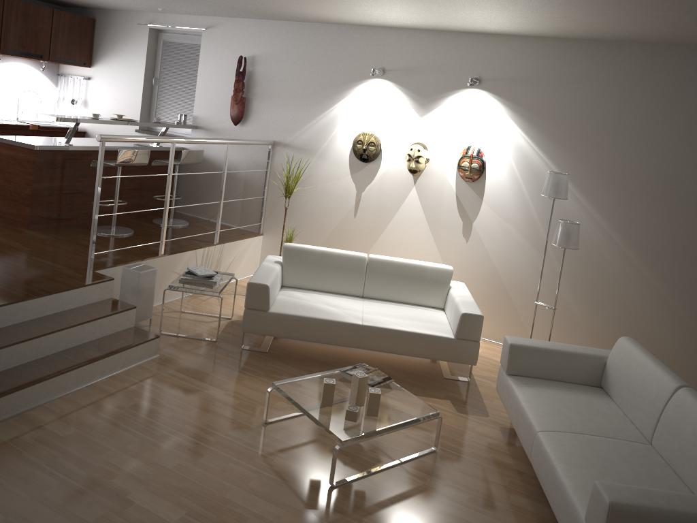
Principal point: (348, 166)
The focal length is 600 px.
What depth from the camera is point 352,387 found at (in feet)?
11.3

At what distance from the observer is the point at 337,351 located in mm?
4816

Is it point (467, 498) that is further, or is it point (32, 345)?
point (32, 345)

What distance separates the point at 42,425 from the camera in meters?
3.26

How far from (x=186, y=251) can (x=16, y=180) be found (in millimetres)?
1714

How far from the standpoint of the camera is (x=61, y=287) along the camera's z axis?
13.6 feet

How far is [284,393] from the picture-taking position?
137 inches

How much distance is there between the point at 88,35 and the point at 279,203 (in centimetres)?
352

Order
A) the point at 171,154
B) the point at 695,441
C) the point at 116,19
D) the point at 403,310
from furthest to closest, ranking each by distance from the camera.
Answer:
the point at 116,19
the point at 171,154
the point at 403,310
the point at 695,441

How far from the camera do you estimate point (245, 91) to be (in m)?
6.70

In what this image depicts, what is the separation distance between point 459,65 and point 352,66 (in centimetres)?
112

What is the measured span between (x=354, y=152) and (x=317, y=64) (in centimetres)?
103

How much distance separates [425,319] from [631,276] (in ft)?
5.94

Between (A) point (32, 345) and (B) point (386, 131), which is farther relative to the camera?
(B) point (386, 131)

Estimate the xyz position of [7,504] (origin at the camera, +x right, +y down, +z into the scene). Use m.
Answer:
(-1.51, 1.50, 2.64)

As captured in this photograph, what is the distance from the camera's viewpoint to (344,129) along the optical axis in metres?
6.16

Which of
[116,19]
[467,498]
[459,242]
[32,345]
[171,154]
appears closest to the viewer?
[467,498]

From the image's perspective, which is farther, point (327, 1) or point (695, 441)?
point (327, 1)

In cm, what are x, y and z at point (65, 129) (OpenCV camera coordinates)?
(-364, -48, 767)

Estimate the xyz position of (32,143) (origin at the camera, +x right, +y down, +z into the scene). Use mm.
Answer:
(-2920, -210, 5504)

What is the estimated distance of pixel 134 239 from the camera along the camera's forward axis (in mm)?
5665

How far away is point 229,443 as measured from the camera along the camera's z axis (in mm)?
3327

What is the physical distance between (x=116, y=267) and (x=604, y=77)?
4.33 m
